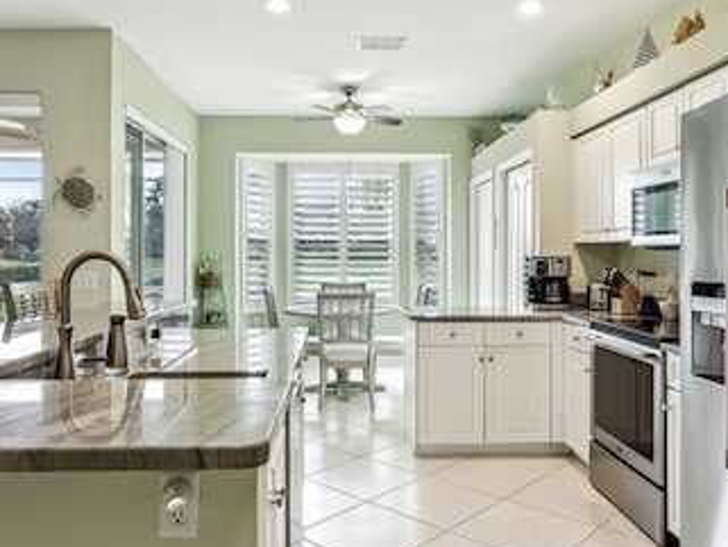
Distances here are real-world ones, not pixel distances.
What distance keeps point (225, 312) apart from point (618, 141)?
4085 millimetres

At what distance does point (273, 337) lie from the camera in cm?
252

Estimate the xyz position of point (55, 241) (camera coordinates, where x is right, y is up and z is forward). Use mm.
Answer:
(-1977, 207, 3960)

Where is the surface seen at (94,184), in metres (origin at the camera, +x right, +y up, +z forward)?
(-1.73, 0.57, 3.95)

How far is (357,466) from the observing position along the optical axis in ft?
12.1

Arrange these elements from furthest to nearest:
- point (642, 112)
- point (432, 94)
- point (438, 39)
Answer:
1. point (432, 94)
2. point (438, 39)
3. point (642, 112)

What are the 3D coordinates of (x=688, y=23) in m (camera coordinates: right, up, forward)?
(1.62, 1.25, 3.07)

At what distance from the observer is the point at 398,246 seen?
269 inches

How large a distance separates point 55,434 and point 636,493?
2653 mm

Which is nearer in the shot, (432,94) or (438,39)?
(438,39)

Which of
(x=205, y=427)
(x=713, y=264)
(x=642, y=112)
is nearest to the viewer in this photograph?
(x=205, y=427)

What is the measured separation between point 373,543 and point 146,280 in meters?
3.24

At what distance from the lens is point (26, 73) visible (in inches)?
154

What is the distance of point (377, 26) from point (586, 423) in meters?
2.65

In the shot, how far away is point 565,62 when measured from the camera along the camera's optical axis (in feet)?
14.9

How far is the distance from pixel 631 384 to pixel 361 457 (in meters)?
1.69

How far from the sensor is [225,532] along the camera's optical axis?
3.50 ft

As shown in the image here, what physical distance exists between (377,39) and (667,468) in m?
2.98

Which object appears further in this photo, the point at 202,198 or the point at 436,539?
the point at 202,198

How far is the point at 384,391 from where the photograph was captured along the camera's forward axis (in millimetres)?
5667

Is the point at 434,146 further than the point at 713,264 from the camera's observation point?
Yes

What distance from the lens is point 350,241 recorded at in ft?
22.4

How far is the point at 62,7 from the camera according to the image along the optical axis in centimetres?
353
